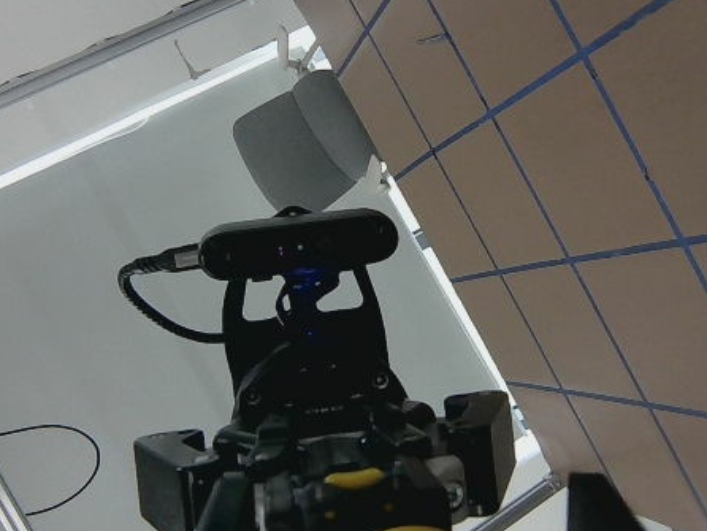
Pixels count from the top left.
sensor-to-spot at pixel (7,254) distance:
2.46 m
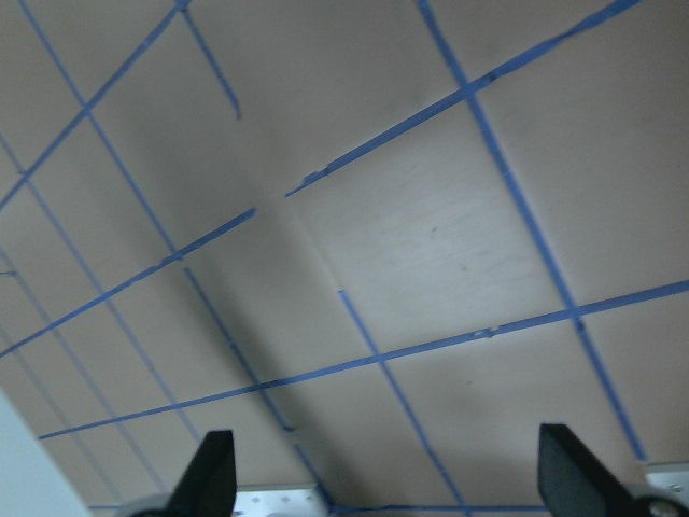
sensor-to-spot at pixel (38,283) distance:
0.99 m
